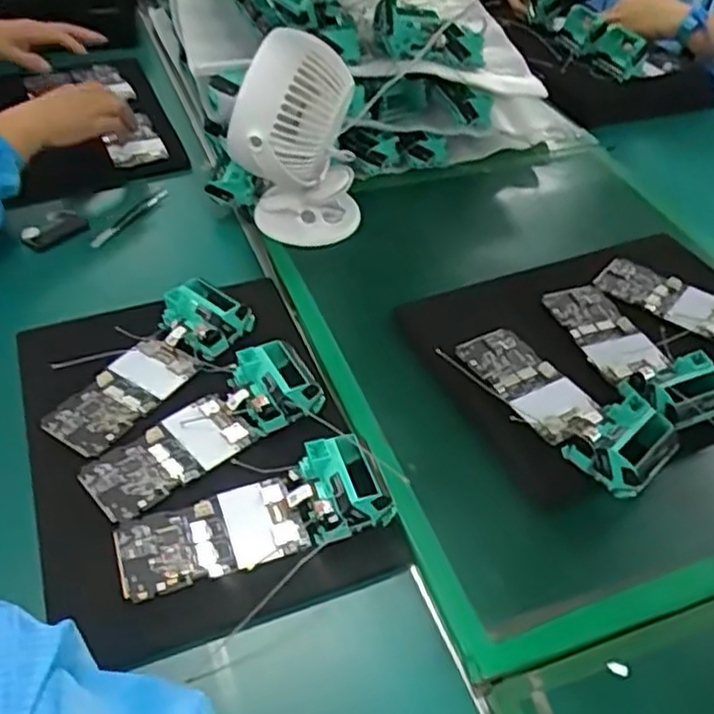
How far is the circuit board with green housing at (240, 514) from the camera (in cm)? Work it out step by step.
Opposite edges: (116, 561), (378, 473)
Real size ≈ 20.2 cm
Apparent size = √((378 - 116)² + (561 - 473)²) = 276 px
Focal length ≈ 740 px
Depth = focal length × real size / apparent size = 740 × 20.2 / 276 = 54.2 cm
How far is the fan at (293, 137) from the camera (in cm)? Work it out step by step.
Opposite edges: (286, 28), (299, 247)
Real size ≈ 22.5 cm
Apparent size = √((299 - 286)² + (247 - 28)²) = 219 px
Depth = focal length × real size / apparent size = 740 × 22.5 / 219 = 76.0 cm
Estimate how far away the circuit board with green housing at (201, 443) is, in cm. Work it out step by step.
Opposite edges: (87, 492), (307, 367)
Real size ≈ 20.6 cm
Apparent size = √((307 - 87)² + (492 - 367)²) = 253 px
Depth = focal length × real size / apparent size = 740 × 20.6 / 253 = 60.3 cm
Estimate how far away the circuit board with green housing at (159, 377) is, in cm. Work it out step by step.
Opposite edges: (50, 436), (236, 299)
Real size ≈ 20.2 cm
Apparent size = √((236 - 50)² + (436 - 299)²) = 231 px
Depth = focal length × real size / apparent size = 740 × 20.2 / 231 = 64.7 cm
